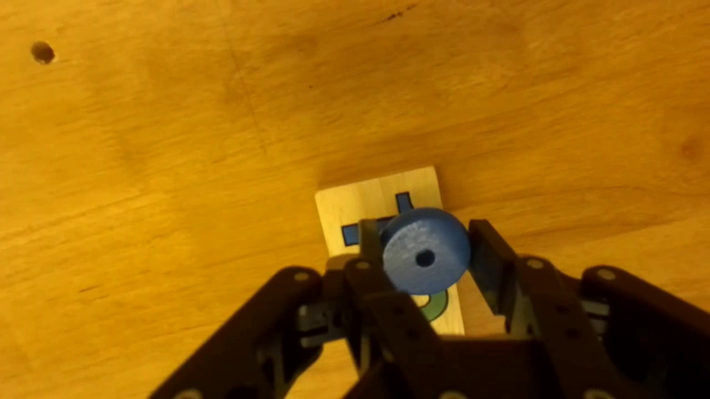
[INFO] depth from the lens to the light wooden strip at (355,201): 181 mm
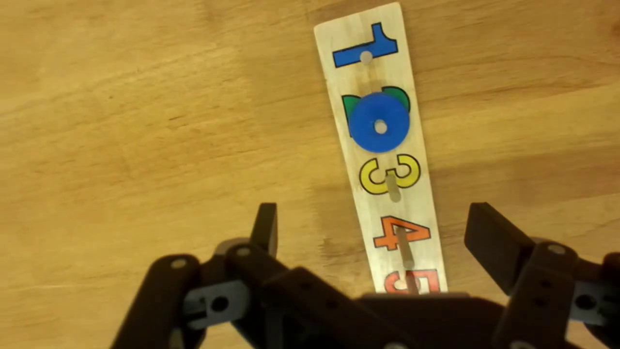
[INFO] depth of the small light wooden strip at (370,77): 225 mm
